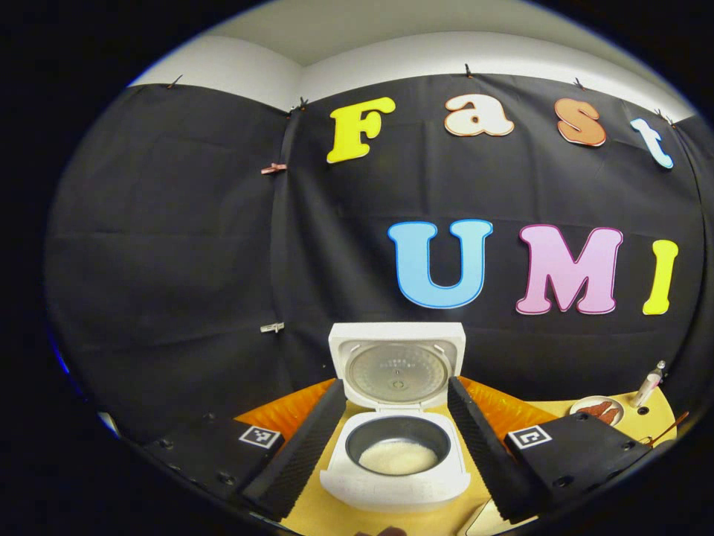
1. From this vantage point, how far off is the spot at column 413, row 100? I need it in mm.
Depth: 674 millimeters.
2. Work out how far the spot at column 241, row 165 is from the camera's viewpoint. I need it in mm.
Somewhere near 779 millimeters.
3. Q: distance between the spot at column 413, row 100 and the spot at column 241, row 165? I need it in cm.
~71.6 centimeters
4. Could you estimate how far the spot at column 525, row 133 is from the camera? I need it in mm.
Maybe 498 millimeters.
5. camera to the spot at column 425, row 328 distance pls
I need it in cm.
35.8 centimeters, roughly.
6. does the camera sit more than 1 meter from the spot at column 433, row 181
no
